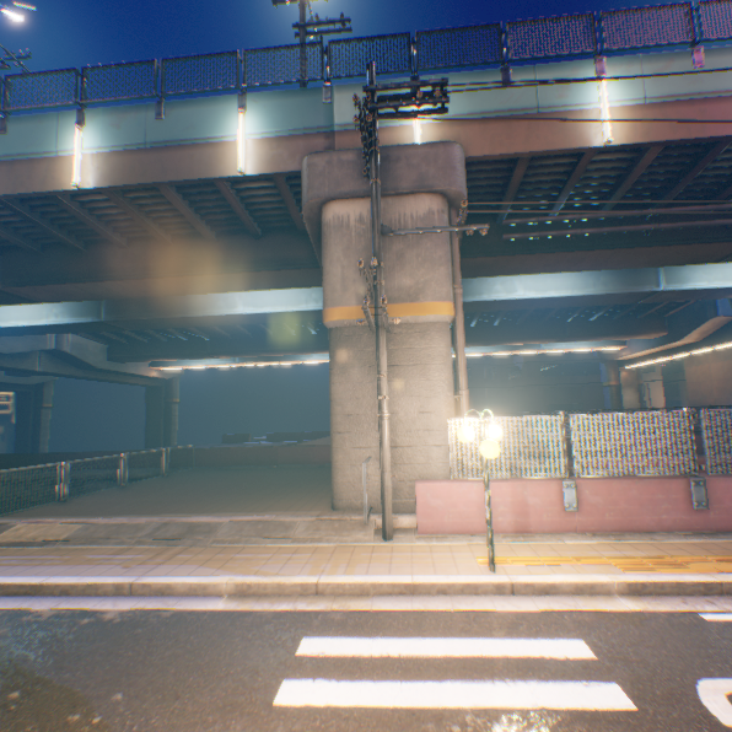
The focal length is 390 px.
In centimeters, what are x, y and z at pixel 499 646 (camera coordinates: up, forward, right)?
(-309, 423, 147)

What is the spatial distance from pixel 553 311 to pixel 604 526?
22762mm

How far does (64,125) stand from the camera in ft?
40.0

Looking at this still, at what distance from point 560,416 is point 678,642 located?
12.8ft

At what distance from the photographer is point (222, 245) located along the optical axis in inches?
591

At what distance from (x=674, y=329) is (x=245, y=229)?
97.6 feet

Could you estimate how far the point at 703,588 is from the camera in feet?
16.9

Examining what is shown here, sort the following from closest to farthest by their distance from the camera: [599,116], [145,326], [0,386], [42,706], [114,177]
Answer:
1. [42,706]
2. [599,116]
3. [114,177]
4. [145,326]
5. [0,386]

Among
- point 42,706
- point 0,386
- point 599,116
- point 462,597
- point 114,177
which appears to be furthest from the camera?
point 0,386

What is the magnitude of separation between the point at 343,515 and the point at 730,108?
1434cm

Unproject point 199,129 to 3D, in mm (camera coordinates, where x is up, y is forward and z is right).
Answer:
(6905, 11730, -4856)

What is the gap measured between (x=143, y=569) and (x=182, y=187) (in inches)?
432

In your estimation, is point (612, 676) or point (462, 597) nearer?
point (612, 676)

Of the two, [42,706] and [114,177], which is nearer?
[42,706]

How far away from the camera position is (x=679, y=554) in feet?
20.0

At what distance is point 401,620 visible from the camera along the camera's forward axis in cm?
487

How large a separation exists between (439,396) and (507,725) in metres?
6.65

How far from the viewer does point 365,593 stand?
220 inches

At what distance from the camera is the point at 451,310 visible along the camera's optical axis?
9705 millimetres

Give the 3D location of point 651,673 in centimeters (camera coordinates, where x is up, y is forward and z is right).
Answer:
(-297, 368, 276)

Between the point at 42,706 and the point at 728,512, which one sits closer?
the point at 42,706

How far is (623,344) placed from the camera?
112 ft

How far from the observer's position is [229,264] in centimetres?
1488
